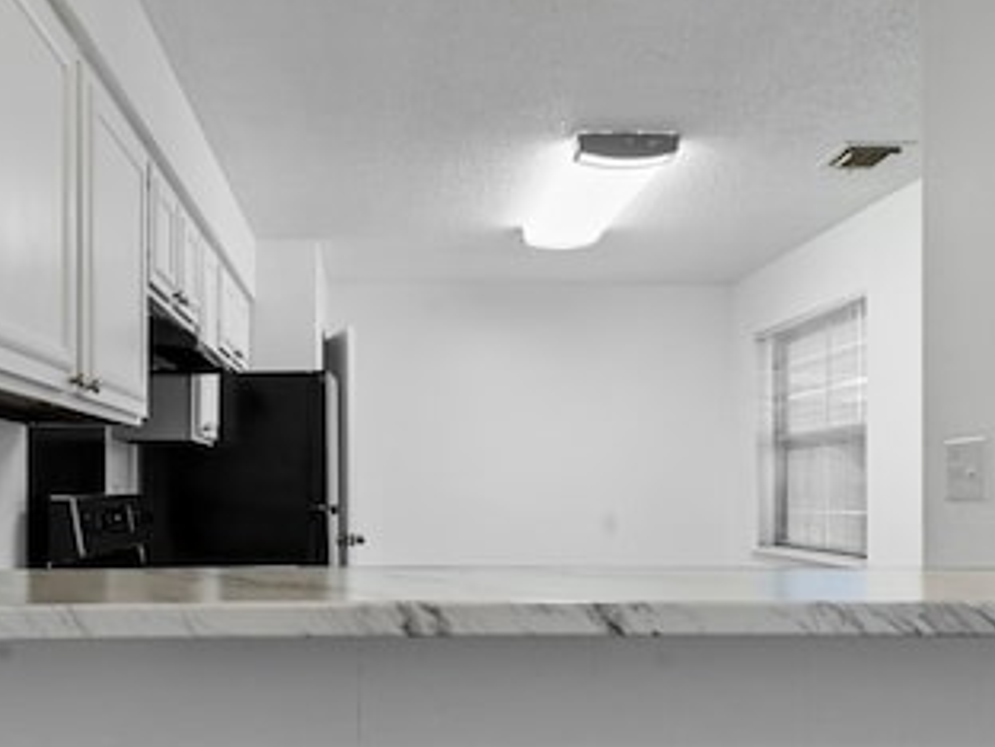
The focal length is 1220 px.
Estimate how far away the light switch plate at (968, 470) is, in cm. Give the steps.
Endpoints: (965, 436), (965, 503)
Actual size ~ 11.6 cm
Size in pixels = 503 - 436 = 67 px
Distance = focal length * actual size / size in pixels = 1220 * 11.6 / 67 = 211.2 cm
